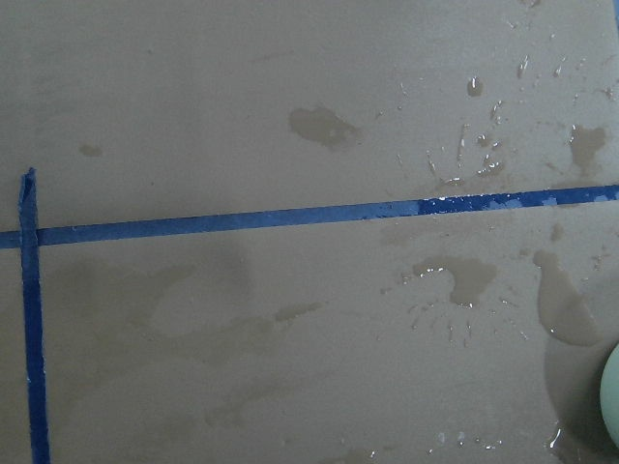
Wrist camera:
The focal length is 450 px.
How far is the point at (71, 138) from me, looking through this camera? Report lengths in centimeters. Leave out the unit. 27.0
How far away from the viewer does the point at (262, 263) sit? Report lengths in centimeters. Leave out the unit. 27.5
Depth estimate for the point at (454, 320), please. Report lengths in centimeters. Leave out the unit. 28.3
